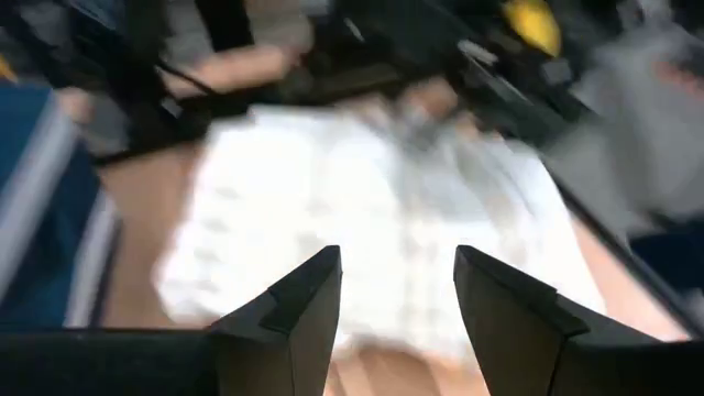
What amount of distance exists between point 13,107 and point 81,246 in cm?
10.6

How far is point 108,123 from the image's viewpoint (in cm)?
39.0

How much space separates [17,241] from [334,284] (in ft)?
0.752

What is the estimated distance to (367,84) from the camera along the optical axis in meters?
0.414

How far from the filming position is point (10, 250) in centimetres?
20.7

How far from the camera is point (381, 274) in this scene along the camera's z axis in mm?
280

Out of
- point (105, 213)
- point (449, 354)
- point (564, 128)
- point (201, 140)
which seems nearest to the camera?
point (564, 128)

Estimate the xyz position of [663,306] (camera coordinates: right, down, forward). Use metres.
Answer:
(0.243, 0.083, 0.277)

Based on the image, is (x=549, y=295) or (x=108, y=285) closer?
(x=549, y=295)

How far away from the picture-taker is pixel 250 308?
0.067 m

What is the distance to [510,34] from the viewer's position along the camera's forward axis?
0.668 feet

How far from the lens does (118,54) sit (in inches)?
12.24

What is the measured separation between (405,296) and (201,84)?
36.4cm

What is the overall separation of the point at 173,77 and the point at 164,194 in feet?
0.504

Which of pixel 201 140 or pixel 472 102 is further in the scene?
pixel 201 140

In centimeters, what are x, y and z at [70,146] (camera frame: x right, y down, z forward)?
(-21.5, -4.1, 26.6)

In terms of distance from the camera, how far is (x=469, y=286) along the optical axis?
9.2cm

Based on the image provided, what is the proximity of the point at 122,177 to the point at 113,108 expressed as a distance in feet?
0.247

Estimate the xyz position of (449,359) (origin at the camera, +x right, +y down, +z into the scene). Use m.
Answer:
(0.067, 0.112, 0.251)

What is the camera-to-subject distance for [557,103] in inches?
7.70

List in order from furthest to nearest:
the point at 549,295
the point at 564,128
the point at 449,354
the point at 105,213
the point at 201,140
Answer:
the point at 201,140, the point at 105,213, the point at 449,354, the point at 564,128, the point at 549,295

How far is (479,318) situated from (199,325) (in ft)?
0.806

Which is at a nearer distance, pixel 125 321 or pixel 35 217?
pixel 35 217
